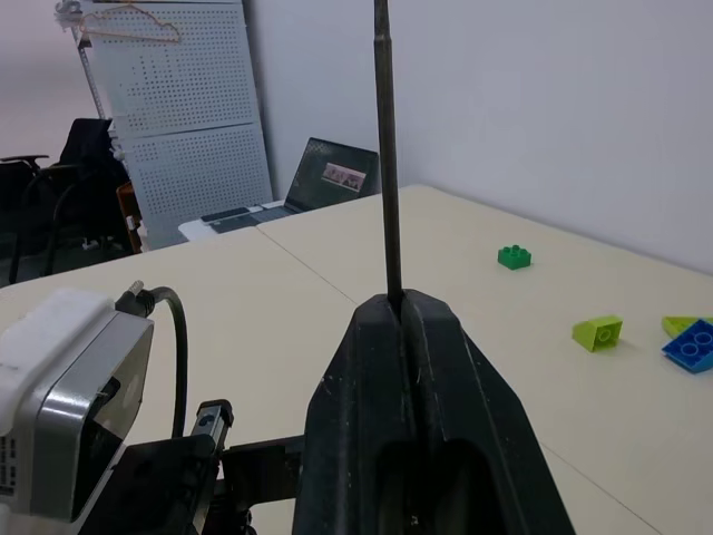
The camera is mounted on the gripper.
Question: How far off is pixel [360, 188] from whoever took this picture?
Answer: Pixel [360, 188] has a depth from the camera of 1.066 m.

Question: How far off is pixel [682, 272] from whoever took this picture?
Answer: Pixel [682, 272] has a depth from the camera of 0.559 m.

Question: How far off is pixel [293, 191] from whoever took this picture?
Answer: Pixel [293, 191] has a depth from the camera of 1.284 m.

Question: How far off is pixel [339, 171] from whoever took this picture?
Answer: Pixel [339, 171] has a depth from the camera of 1.139 m.

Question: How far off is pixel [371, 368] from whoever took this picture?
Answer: Pixel [371, 368] has a depth from the camera of 0.068 m.

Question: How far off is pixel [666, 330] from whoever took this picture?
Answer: Pixel [666, 330] has a depth from the camera of 0.448 m.

